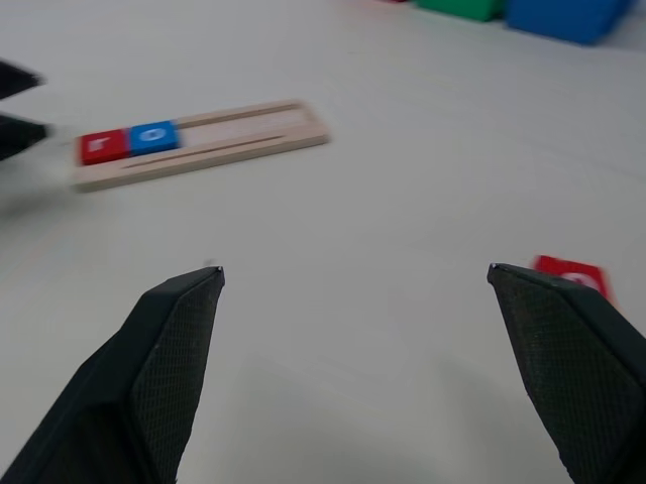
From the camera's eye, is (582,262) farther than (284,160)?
No

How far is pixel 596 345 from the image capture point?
6.5 cm

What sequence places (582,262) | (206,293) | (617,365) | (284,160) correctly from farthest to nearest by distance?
(284,160) > (582,262) > (206,293) > (617,365)

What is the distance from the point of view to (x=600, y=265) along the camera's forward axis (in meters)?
0.208

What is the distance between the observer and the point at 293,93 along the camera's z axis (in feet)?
1.119

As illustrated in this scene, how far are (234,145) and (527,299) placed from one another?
22.4cm

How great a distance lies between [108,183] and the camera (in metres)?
0.241

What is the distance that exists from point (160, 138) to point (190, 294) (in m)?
0.219

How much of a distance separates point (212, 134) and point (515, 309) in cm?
24.7

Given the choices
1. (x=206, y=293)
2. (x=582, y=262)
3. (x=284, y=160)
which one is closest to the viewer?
(x=206, y=293)

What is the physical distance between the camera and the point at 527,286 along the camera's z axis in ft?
0.285

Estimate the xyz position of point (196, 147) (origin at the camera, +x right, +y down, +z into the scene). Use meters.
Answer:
(-0.081, -0.063, 0.266)

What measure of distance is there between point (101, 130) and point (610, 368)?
1.069ft

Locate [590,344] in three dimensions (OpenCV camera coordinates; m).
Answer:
(0.046, 0.017, 0.066)

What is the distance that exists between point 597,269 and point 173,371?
20.0cm

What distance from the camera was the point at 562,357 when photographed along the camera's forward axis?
73mm

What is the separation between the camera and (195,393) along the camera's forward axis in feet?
0.265

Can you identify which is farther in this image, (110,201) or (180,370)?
(110,201)

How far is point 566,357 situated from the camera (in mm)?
72

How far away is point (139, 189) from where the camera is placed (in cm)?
24.3

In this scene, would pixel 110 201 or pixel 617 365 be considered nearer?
pixel 617 365

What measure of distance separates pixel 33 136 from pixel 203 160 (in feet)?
0.297

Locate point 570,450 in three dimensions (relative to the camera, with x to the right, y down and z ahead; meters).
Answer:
(0.045, 0.037, 0.071)
